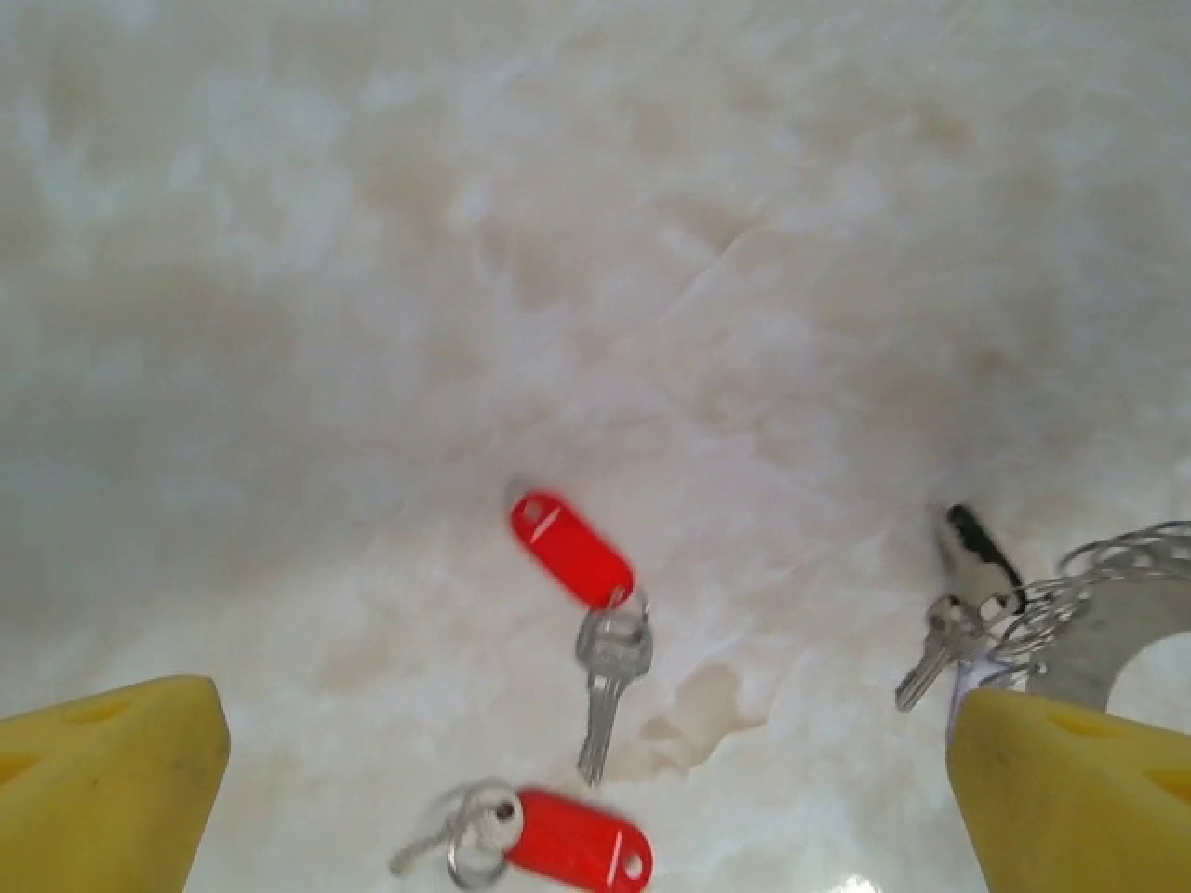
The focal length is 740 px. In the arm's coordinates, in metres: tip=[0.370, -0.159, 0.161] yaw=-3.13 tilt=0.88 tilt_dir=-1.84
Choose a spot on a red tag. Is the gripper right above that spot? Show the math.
Red tag: pixel (544, 521)
Where the gripper would land: (438, 732)
Offset right in the image ~ 0.028 m
Offset up in the image ~ 0.065 m
Image right, in the arm's axes = (cos(yaw), sin(yaw)) = (cos(-3.13), sin(-3.13)) = (-1.000, -0.012)
Image up, in the arm's axes = (-sin(yaw), cos(yaw)) = (0.012, -1.000)
Move = offset right * image right + offset up * image up = 0.028 * (-1.000, -0.012) + 0.065 * (0.012, -1.000) = (-0.027, -0.065) m
Goal = tip + move = (0.370, -0.159) + (-0.027, -0.065) = (0.343, -0.224) m
Distance to move = sqrt((-0.027)**2 + (-0.065)**2) = 0.070 m
Lined up (within 0.02 m)? 0.070 >= 0.02, so no
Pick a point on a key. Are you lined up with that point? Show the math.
Key: pixel (615, 646)
Where the gripper would land: (438, 732)
Offset right in the image ~ 0.055 m
Offset up in the image ~ 0.027 m
Image right, in the arm's axes = (cos(yaw), sin(yaw)) = (cos(-3.13), sin(-3.13)) = (-1.000, -0.012)
Image up, in the arm's axes = (-sin(yaw), cos(yaw)) = (0.012, -1.000)
Move = offset right * image right + offset up * image up = 0.055 * (-1.000, -0.012) + 0.027 * (0.012, -1.000) = (-0.055, -0.028) m
Goal = tip + move = (0.370, -0.159) + (-0.055, -0.028) = (0.315, -0.187) m
Distance to move = sqrt((-0.055)**2 + (-0.028)**2) = 0.062 m
Lined up (within 0.02 m)? 0.062 >= 0.02, so no
